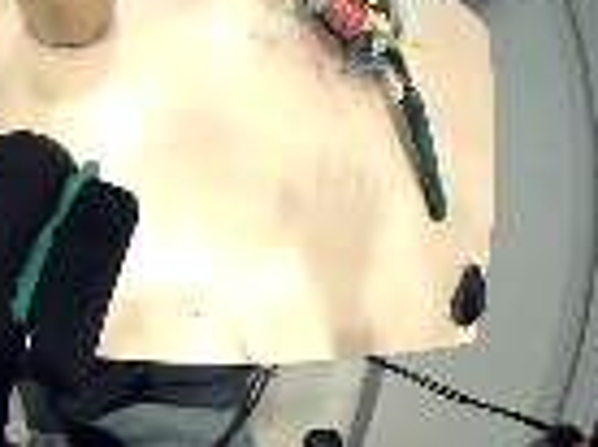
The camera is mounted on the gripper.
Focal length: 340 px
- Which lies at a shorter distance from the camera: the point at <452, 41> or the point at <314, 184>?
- The point at <314, 184>.
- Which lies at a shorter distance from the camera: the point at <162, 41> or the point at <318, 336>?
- The point at <162, 41>.
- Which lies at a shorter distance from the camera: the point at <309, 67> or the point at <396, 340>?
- The point at <309, 67>.
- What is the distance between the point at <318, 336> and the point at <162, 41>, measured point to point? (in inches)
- Roughly 16.6 inches.
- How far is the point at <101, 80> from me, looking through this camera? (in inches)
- Roughly 11.4 inches.
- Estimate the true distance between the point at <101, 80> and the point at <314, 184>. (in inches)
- Roughly 11.1 inches.
